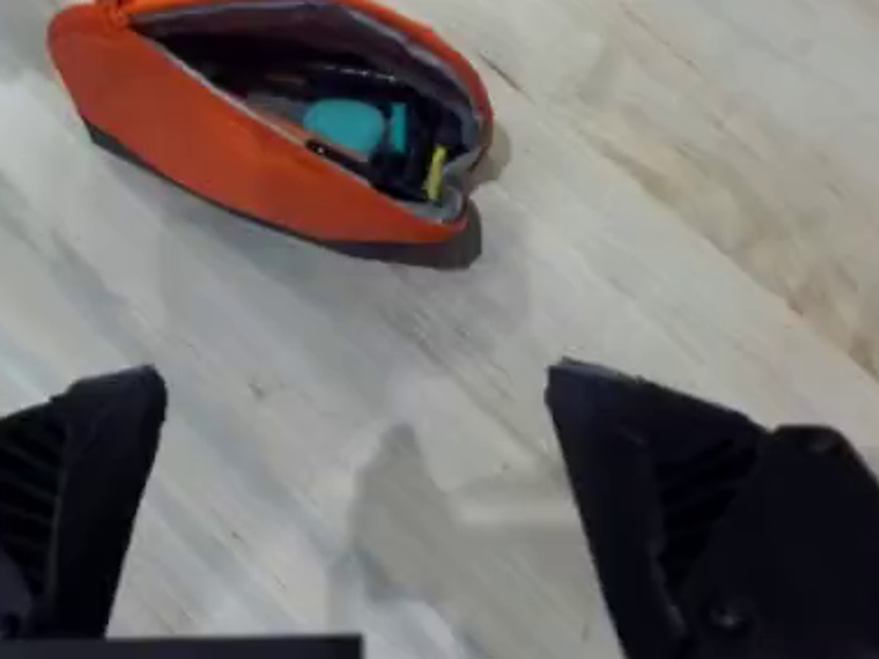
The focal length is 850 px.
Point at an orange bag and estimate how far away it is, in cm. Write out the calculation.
Location: (311, 188)
Edges: (56, 17), (474, 168)
Size in the image = √((474 − 56)² + (168 − 17)²) = 444 px
Actual size ≈ 21.5 cm
Depth = focal length × actual size / size in the image = 850 × 21.5 / 444 = 41.2 cm
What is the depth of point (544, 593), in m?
0.413
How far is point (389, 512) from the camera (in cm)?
43.2
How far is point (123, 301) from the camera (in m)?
0.472
